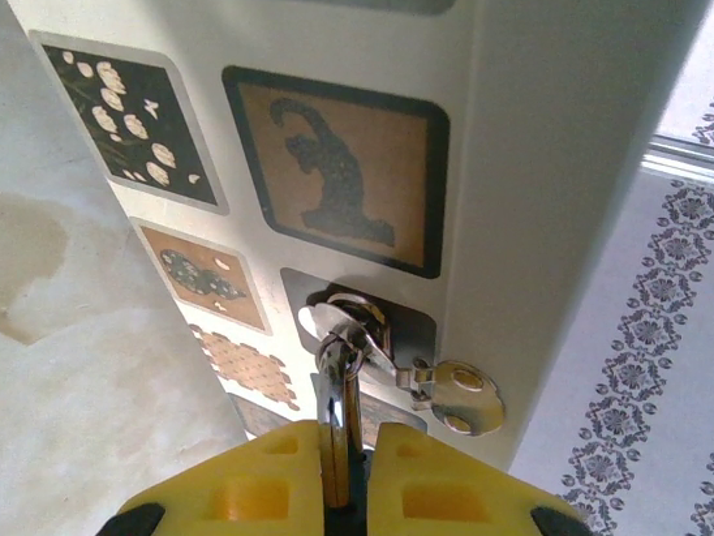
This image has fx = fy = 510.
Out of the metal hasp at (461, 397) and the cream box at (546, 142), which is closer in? Should be the cream box.
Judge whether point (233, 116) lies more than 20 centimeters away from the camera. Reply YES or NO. NO
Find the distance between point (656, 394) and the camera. 62.9 centimeters.
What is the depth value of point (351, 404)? Roughly 8.5 centimeters from the viewpoint.
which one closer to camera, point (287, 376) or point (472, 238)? Point (472, 238) is closer to the camera.
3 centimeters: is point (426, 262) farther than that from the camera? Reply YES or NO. YES
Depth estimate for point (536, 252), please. 6.1 centimeters.
